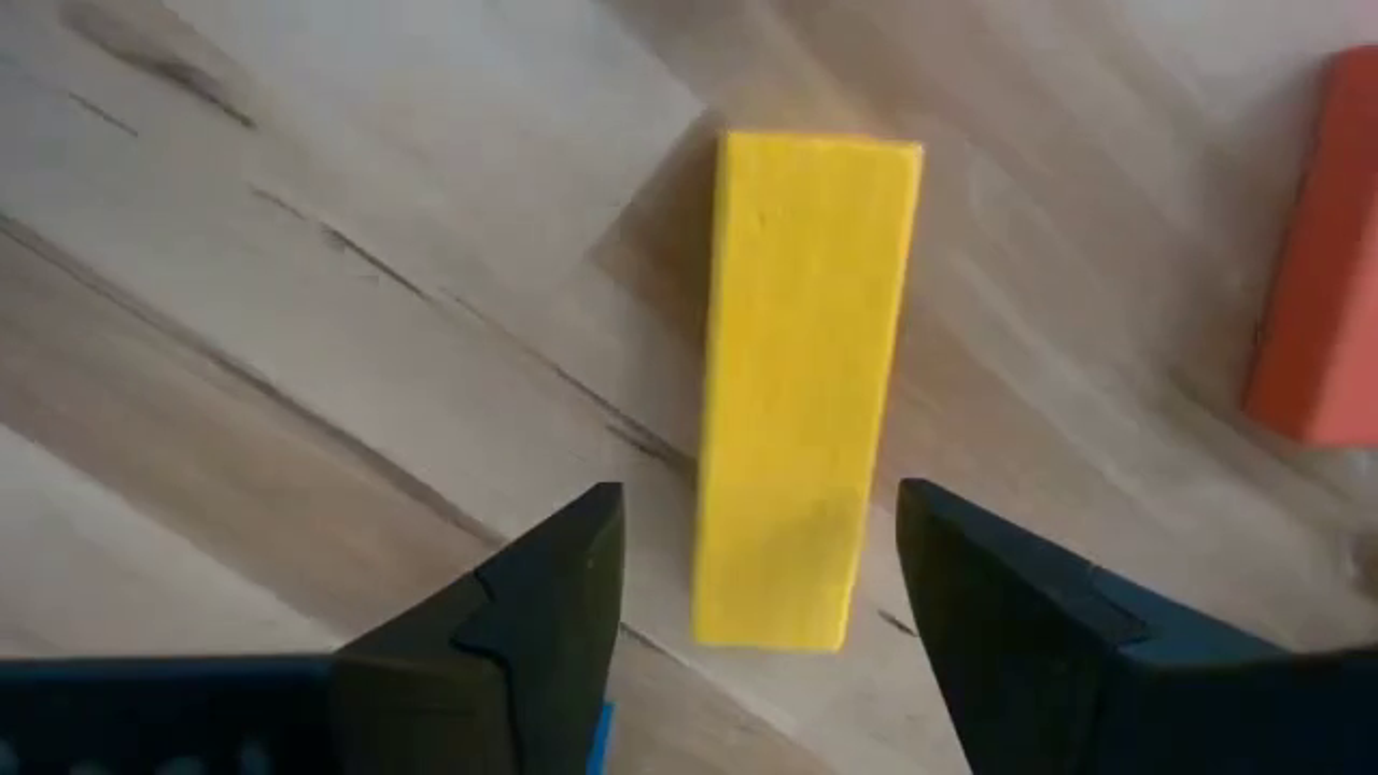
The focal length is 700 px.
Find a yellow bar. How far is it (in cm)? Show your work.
Location: (802, 384)
Edges: (705, 384), (886, 398)
Size in the image = √((886 - 705)² + (398 - 384)²) = 182 px
True size ≈ 2.8 cm
Depth = focal length × true size / size in the image = 700 × 2.8 / 182 = 10.8 cm
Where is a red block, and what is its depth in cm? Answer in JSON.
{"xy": [1318, 255], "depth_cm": 11.1}
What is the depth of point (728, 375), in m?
0.11
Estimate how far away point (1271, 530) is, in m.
0.14
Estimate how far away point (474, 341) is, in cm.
12.7
